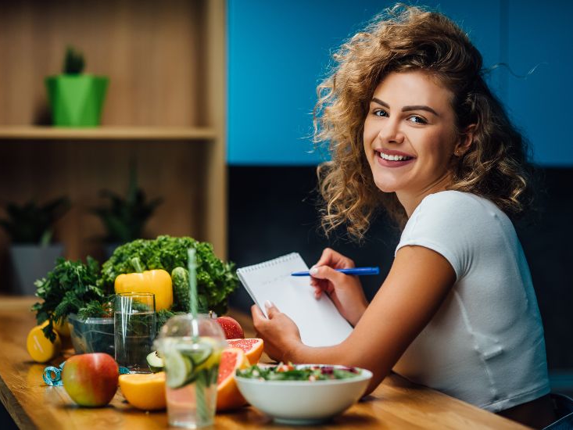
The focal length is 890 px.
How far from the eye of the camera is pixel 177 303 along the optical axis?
5.63 feet

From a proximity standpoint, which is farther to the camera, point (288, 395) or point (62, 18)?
point (62, 18)

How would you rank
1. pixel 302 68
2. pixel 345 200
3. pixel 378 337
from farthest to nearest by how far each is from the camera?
1. pixel 302 68
2. pixel 345 200
3. pixel 378 337

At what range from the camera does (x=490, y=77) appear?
2.90m

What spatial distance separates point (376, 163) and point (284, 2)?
1.24 metres

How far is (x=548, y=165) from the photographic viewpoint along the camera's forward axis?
3.00m

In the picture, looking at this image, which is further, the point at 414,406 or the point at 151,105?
the point at 151,105

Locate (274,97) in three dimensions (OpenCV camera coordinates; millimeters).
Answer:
(-38, -379, 2857)

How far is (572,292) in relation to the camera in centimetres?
349

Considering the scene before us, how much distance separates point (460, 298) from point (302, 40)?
1530mm

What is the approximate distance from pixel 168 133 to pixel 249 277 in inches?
51.9

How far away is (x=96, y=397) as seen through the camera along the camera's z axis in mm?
1321

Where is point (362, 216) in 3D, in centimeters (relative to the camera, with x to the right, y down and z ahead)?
(18, 0, 207)

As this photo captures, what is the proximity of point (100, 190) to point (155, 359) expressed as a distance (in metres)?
1.81

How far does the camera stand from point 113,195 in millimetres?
3073

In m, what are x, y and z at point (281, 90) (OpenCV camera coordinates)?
(-0.02, -0.40, 2.86)

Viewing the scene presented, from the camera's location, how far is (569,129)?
2988 mm

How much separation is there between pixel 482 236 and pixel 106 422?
2.26 feet

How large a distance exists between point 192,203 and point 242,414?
2.00 meters

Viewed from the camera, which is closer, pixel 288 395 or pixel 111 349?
pixel 288 395

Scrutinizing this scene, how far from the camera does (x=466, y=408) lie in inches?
53.1

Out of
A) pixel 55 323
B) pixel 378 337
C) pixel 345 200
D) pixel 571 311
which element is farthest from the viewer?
pixel 571 311

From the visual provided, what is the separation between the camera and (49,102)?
2.99 m
